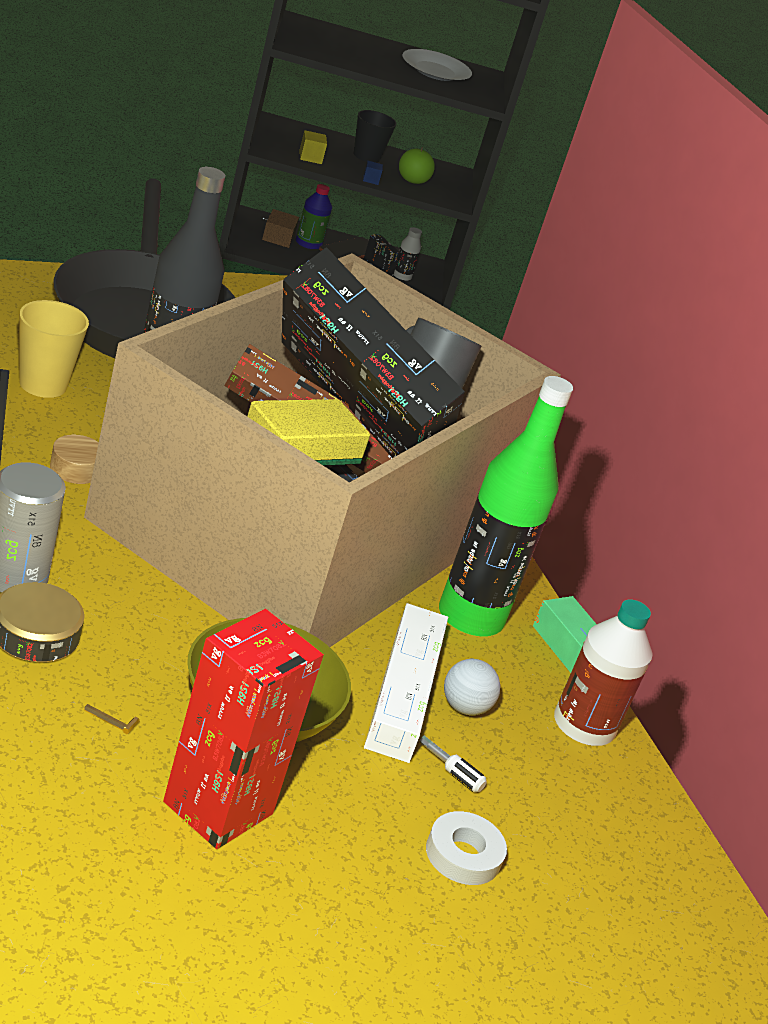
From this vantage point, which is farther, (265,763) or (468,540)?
(468,540)

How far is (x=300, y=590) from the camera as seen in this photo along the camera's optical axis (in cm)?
161.0

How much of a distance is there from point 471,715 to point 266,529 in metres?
0.28

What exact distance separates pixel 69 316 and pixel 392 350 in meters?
0.48

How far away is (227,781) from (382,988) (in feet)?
0.70

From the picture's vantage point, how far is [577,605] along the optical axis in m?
1.80

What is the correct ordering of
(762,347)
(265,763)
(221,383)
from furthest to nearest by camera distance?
(762,347), (221,383), (265,763)

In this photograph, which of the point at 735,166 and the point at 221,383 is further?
the point at 735,166

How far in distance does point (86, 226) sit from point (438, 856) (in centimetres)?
255.6

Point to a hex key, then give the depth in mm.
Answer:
[112,720], 1515 mm

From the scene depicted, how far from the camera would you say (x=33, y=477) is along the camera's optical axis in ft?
5.20

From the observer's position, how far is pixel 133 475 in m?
1.69

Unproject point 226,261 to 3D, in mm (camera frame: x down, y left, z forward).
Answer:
(-575, 361, 3771)

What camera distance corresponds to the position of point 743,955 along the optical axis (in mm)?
1492

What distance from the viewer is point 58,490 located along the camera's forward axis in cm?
158.0

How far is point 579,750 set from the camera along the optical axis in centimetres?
166.3

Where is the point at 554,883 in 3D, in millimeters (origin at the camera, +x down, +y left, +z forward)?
(340, -156, 1503)

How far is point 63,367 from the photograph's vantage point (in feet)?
6.24
